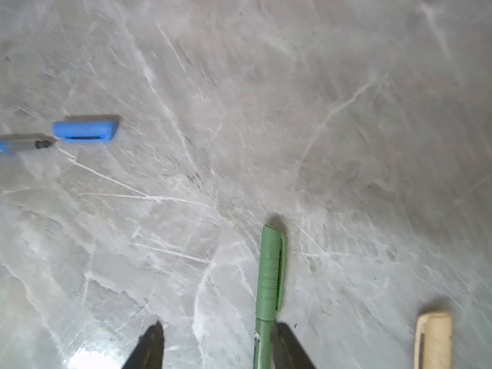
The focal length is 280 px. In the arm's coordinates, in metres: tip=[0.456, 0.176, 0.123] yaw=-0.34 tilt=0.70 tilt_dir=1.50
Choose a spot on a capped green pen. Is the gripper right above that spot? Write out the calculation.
Capped green pen: pixel (270, 269)
Going straight down, the gripper lands at: (248, 289)
Offset right in the picture ~ 0.015 m
Offset up in the picture ~ 0.015 m
Picture right, in the arm's axes = (cos(yaw), sin(yaw)) = (cos(-0.34), sin(-0.34)) = (0.943, -0.333)
Picture up, in the arm's axes = (-sin(yaw), cos(yaw)) = (0.333, 0.943)
Move = offset right * picture right + offset up * picture up = 0.015 * (0.943, -0.333) + 0.015 * (0.333, 0.943) = (0.019, 0.009) m
Target = tip + move = (0.456, 0.176) + (0.019, 0.009) = (0.475, 0.185) m
Length of the move = sqrt(0.019**2 + 0.009**2) = 0.021 m
Lined up (within 0.02 m)? 0.021 >= 0.02, so no
